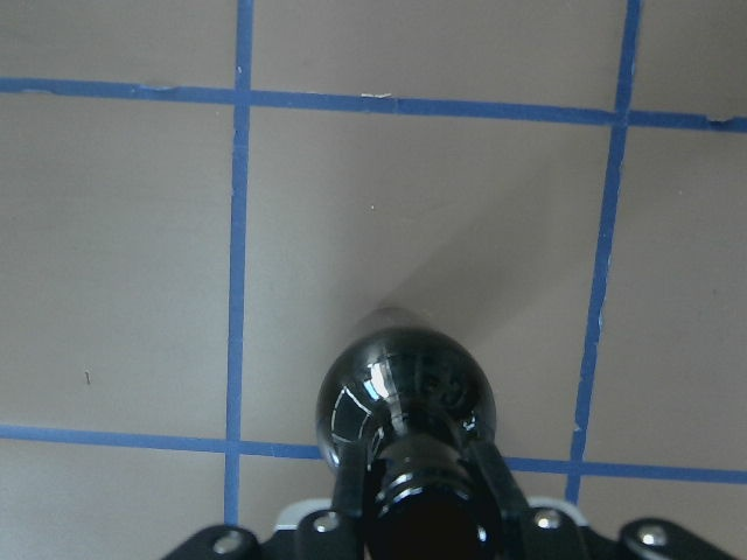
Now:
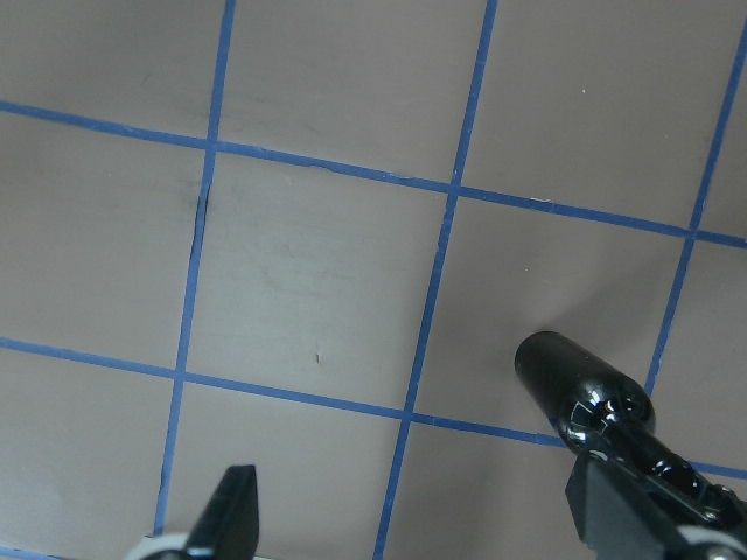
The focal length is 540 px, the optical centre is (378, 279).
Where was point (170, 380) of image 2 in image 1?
out of view
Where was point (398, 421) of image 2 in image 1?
[222, 457]
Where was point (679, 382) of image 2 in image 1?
[635, 351]
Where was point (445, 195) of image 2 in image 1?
[230, 107]
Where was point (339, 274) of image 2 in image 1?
[94, 249]
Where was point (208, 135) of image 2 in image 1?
out of view
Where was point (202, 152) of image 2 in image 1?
out of view
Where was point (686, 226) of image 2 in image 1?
[611, 108]
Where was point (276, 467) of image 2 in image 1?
[59, 541]
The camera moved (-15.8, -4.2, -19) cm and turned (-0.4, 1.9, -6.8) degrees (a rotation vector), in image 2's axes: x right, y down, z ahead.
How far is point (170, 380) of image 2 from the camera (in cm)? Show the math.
Match in image 1: out of view, so can't triangulate
Depth by eye ≈ 56.4 cm
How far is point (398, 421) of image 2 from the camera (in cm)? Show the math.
Match in image 1: (222, 457)
Lens distortion: small
Without the rotation = (222, 457) rotated by (0.4, -1.9, 6.8) degrees = (183, 434)
Parallax in x = 183 − 398 = -215 px
Pixels from centre = 183 − 378 = -195 px
Depth = (focal length × move right − pixels from centre × move ahead) ÷ parallax = (540 × (-15.8) − (-195) × (-19)) ÷ (-215) = (-8532 − 3705) ÷ (-215) = -12237 ÷ (-215) = 56.9 cm
